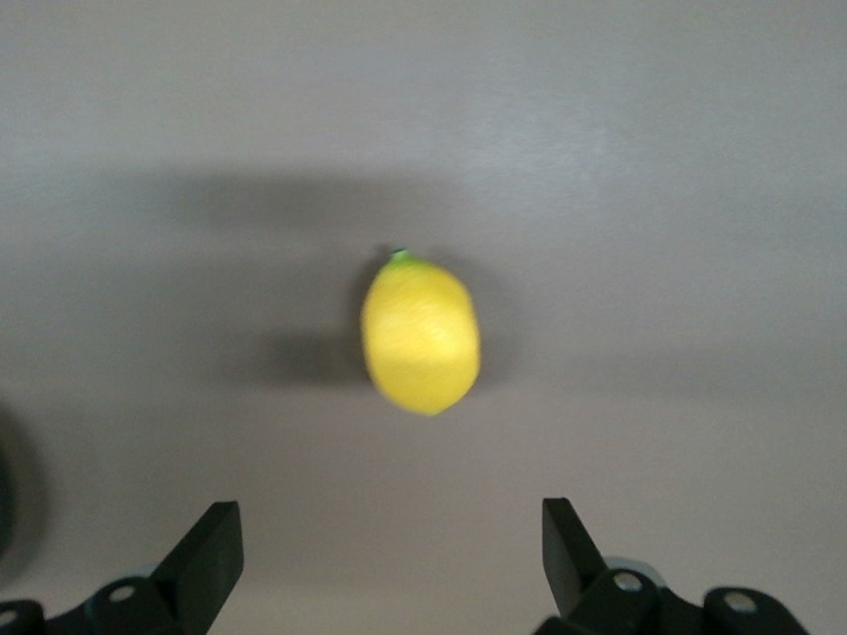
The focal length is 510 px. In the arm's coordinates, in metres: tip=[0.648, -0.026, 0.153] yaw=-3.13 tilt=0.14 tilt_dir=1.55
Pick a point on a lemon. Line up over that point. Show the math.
Lemon: at (420, 334)
Spot straight below the gripper: (404, 380)
Gap right in the picture ≈ 0.008 m
Gap up in the picture ≈ 0.026 m
Picture right, in the arm's axes = (cos(yaw), sin(yaw)) = (cos(-3.13), sin(-3.13)) = (-1.000, -0.012)
Picture up, in the arm's axes = (-sin(yaw), cos(yaw)) = (0.012, -1.000)
Move = gap right × picture right + gap up × picture up = 0.008 × (-1.000, -0.012) + 0.026 × (0.012, -1.000) = (-0.008, -0.026) m
Target = tip + move = (0.648, -0.026) + (-0.008, -0.026) = (0.640, -0.052) m
Length of the move = √((-0.008)² + (-0.026)²) = 0.027 m
Lined up already (within 0.02 m)? 0.027 ≥ 0.02, so no
